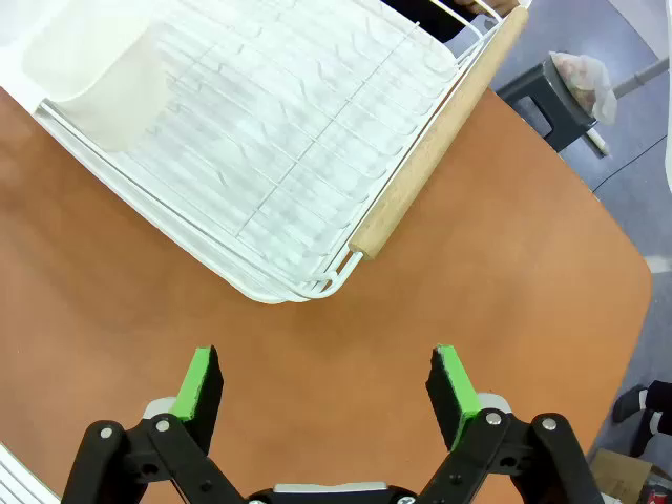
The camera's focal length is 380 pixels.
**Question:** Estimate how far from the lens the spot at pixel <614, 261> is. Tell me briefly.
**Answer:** Its depth is about 36 centimeters.

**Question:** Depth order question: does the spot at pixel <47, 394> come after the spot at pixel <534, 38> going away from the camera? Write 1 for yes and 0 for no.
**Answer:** 0

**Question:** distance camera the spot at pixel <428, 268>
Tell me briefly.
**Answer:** Looks like 32 centimeters.

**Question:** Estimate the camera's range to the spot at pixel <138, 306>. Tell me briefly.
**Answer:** About 28 centimeters.

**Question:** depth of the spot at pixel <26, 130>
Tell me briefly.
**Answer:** Roughly 28 centimeters.

